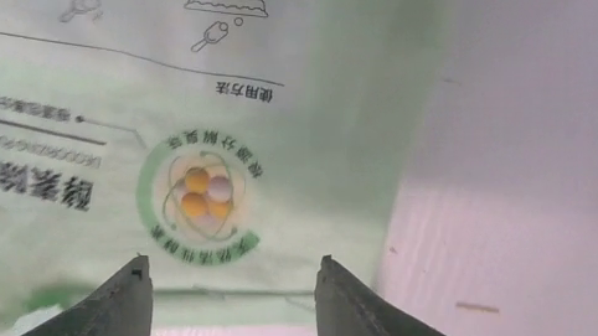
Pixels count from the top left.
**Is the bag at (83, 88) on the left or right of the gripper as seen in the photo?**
left

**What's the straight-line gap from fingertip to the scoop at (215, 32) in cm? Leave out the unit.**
7

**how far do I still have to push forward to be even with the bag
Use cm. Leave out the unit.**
7

